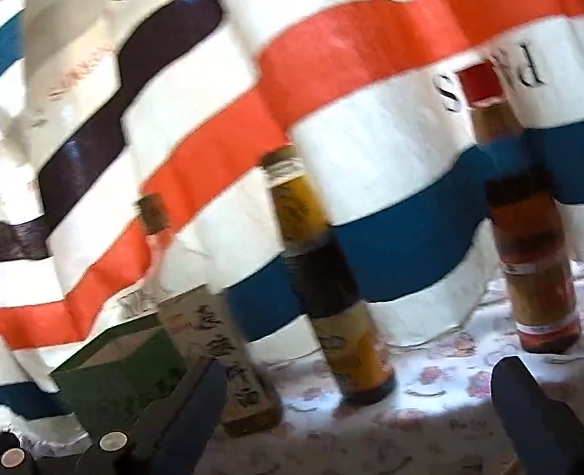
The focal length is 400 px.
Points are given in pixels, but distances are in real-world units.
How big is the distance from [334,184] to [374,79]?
0.08 metres

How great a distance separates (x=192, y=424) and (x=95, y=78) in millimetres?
430

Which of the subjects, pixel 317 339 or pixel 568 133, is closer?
pixel 568 133

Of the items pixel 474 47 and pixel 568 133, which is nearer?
pixel 568 133

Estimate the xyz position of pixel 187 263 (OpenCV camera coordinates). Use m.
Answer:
(-0.097, 0.023, 0.356)

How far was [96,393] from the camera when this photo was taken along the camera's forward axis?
0.38 meters

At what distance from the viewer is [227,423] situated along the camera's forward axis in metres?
0.37

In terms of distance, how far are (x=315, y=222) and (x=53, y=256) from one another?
1.121ft

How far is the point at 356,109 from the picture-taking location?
24.8cm

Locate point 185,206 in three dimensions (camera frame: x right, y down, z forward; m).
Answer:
(-0.104, -0.031, 0.372)

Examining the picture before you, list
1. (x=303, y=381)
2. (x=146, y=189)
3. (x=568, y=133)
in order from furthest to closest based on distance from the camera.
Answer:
1. (x=303, y=381)
2. (x=146, y=189)
3. (x=568, y=133)

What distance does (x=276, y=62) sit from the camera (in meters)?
0.26

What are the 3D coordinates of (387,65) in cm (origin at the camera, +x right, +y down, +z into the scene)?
(6.3, -12.1, 25.1)

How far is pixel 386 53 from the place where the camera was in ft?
0.83

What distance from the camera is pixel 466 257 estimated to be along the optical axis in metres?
0.28

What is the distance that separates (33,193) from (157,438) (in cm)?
57.7

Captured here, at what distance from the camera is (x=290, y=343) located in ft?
1.32

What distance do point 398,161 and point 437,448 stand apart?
0.25m

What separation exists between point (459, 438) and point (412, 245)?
176 millimetres

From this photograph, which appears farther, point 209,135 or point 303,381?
point 303,381

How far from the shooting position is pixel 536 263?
10.68 inches

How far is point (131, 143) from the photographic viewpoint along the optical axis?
0.38 meters

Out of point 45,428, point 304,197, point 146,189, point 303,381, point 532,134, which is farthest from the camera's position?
point 45,428
